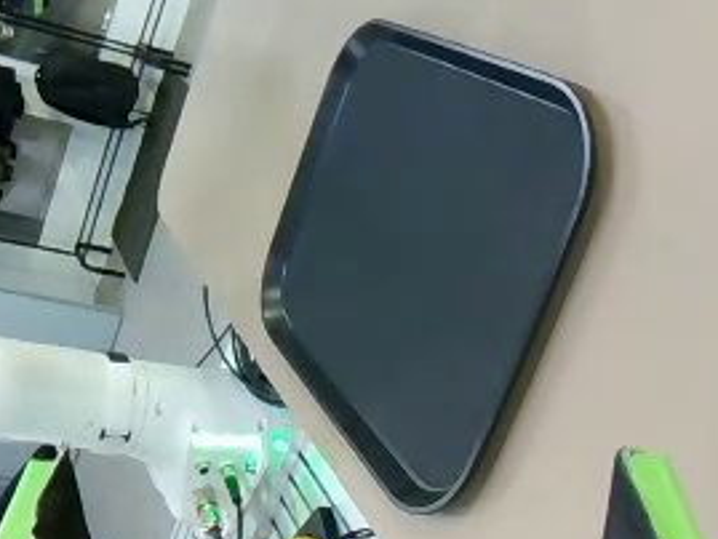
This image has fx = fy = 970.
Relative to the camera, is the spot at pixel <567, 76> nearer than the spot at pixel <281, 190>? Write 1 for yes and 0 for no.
1
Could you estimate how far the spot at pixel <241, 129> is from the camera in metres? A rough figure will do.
0.95 meters
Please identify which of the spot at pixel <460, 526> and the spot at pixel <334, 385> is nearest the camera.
The spot at pixel <460, 526>
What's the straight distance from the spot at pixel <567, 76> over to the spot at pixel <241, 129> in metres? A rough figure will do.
0.49 meters
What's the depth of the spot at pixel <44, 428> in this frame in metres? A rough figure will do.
0.95 meters
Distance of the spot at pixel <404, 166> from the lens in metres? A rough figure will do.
0.66 meters
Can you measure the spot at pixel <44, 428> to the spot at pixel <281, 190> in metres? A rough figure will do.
0.37 meters
